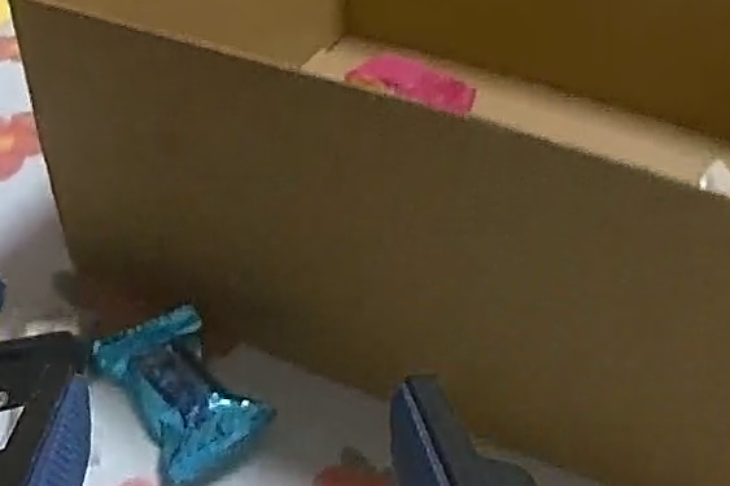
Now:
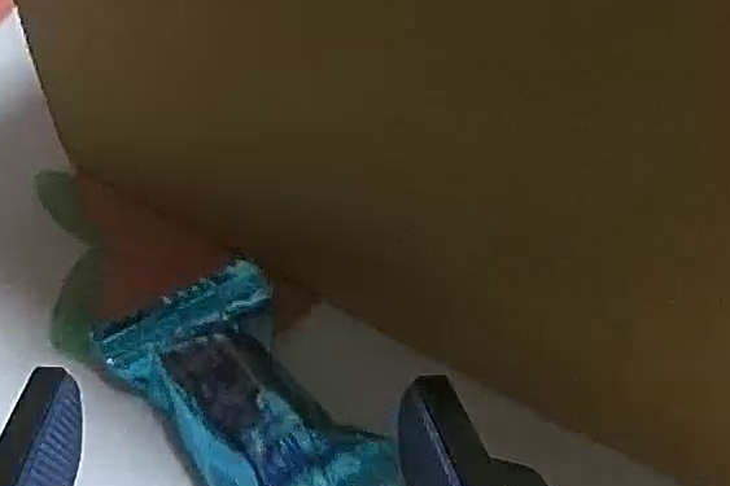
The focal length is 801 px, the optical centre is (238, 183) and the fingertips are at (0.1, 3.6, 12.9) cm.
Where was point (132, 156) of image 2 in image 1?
[117, 256]
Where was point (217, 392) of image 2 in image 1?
[164, 374]
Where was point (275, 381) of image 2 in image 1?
[201, 372]
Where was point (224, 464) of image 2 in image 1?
[166, 415]
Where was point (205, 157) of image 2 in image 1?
[164, 250]
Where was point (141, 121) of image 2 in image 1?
[125, 237]
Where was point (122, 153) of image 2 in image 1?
[110, 255]
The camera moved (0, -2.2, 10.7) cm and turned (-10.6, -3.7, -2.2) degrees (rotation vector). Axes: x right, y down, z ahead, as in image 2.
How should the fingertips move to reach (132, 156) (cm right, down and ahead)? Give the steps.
Same point in image 1: (117, 256)
Lens distortion: small
With the camera's turn undone = (117, 256) rotated by (10.6, 3.7, 2.2) degrees = (170, 104)
Parallax in y = 104 - 156 = -52 px
Pixels from centre = 104 - 183 = -79 px
Depth = (focal length * move down - pixels from centre * move ahead) / parallax = (801 * (-2.2) - (-79) * 10.7) / (-52) = (-1762.2 - (-845.3)) / (-52) = -916.9 / (-52) = 17.6 cm
Right of the camera = (x - centre x) * depth / focal length = (132 - 238) * 17.6 / 801 = -2.3 cm
Down from the camera = (y - centre y) * depth / focal length = (156 - 183) * 17.6 / 801 = -0.6 cm
Offset = (right, down, depth) - fingertips = (-2.3, -0.6, 17.6) - (0.1, 3.6, 12.9) = (-2.4, -4.2, 4.7) cm
Between the fingers? no
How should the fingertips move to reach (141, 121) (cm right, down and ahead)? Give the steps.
Same point in image 1: (125, 237)
Lens distortion: small
With the camera's turn undone = (125, 237) rotated by (10.6, 3.7, 2.2) degrees = (178, 85)
Parallax in x = 178 - 141 = 37 px
Pixels from centre = 178 - 238 = -60 px
Depth = (focal length * move right - pixels from centre * move ahead) / parallax = (801 * 0 - (-60) * 10.7) / 37 = (0 - (-642)) / 37 = 642 / 37 = 17.4 cm
Right of the camera = (x - centre x) * depth / focal length = (141 - 238) * 17.4 / 801 = -2.1 cm
Down from the camera = (y - centre y) * depth / focal length = (121 - 183) * 17.4 / 801 = -1.3 cm
Offset = (right, down, depth) - fingertips = (-2.1, -1.3, 17.4) - (0.1, 3.6, 12.9) = (-2.2, -4.9, 4.5) cm
Between the fingers? no
